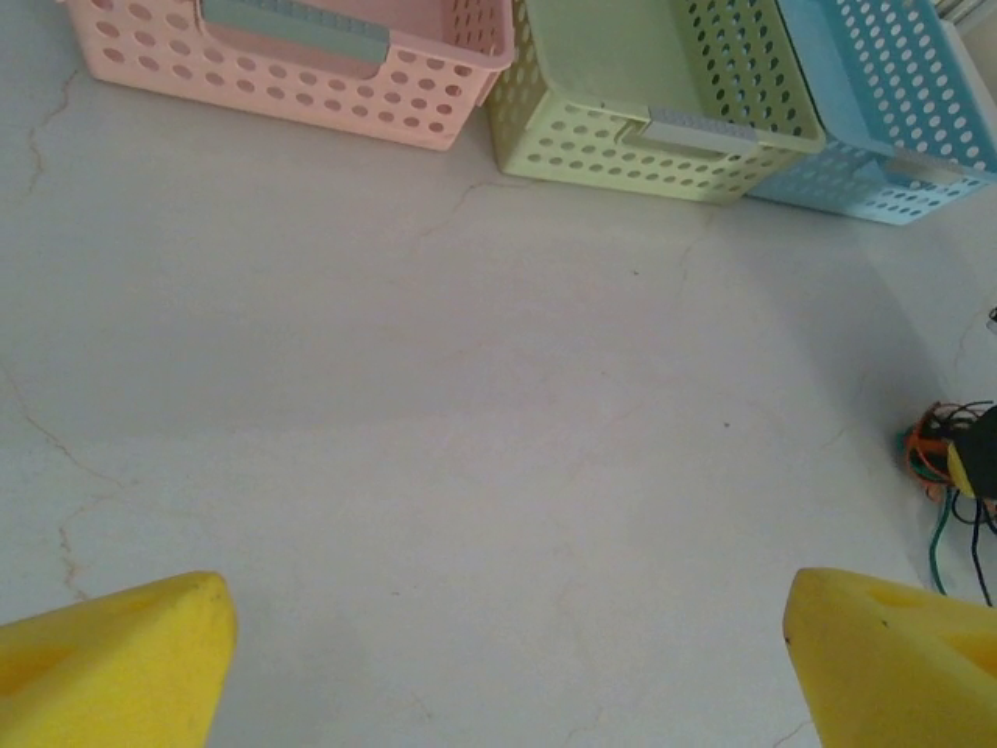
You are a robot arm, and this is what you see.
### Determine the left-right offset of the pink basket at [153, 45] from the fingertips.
0.165m to the left.

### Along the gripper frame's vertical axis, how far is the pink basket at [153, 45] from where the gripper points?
0.087m up.

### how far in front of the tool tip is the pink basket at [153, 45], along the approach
About 0.250m.

